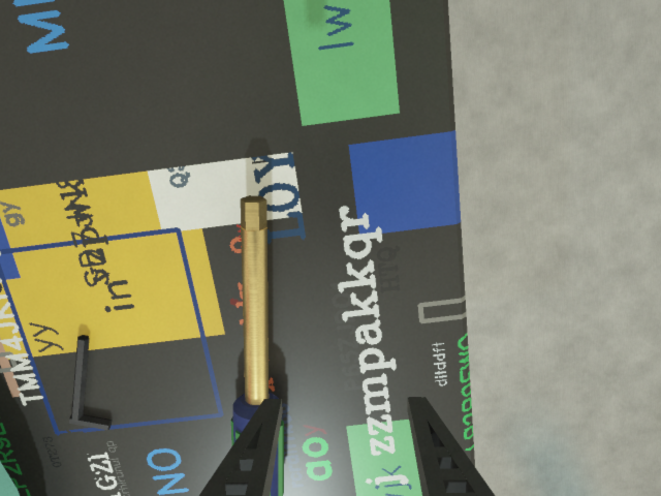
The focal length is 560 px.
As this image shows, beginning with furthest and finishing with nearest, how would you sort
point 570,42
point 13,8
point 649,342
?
1. point 649,342
2. point 570,42
3. point 13,8

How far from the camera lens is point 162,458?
0.232m

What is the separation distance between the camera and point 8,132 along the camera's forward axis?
189mm

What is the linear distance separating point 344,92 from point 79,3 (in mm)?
87

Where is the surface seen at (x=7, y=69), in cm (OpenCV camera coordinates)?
(-10.4, -5.7, 18.2)

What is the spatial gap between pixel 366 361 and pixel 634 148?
95.5 cm

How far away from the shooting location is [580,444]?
3.920 feet

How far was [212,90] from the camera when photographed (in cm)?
18.4

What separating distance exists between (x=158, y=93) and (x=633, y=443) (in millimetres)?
1315

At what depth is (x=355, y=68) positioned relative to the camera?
0.181 m

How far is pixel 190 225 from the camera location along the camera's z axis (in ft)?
0.654

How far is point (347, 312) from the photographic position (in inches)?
8.27

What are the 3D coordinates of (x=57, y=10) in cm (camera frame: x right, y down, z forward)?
(-8.5, -7.4, 17.6)

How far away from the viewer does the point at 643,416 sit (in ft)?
3.841

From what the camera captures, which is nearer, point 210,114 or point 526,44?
point 210,114

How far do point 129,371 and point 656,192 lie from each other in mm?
1046

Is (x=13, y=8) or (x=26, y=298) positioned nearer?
(x=13, y=8)
